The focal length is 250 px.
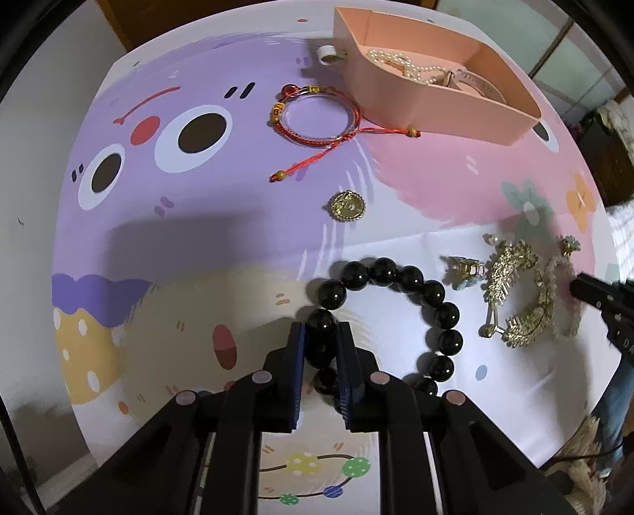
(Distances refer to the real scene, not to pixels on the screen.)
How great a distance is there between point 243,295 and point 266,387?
0.07 meters

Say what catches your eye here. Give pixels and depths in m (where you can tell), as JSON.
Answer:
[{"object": "red braided cord bracelet", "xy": [317, 115]}, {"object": "ornate gold comb-toothed hairpiece", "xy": [514, 293], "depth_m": 0.133}, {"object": "black round-bead bracelet", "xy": [397, 313]}, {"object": "round table", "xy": [95, 245]}, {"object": "small blue-and-gold flower clip", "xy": [464, 273], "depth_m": 0.129}, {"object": "small gold round pendant", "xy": [348, 205], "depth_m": 0.140}]

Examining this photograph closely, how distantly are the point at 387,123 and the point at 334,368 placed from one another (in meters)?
0.16

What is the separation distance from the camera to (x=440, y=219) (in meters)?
0.14

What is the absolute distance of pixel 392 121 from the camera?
0.15 metres

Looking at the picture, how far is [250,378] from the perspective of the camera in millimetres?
74

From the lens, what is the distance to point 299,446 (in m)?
0.11

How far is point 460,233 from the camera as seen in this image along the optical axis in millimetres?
141

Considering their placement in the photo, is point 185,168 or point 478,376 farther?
point 185,168

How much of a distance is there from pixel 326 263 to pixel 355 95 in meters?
0.12

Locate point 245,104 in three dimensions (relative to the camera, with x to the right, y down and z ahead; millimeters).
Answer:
(-55, -119, 160)

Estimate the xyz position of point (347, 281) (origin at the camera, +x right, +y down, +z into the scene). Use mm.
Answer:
(15, 12, 127)

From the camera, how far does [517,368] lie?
12.2 cm

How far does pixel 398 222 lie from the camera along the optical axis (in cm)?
14.1

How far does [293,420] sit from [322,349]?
0.06 meters

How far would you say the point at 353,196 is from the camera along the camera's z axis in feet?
0.46

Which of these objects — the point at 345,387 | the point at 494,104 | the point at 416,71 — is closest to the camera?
the point at 345,387

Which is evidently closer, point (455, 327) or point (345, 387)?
point (345, 387)
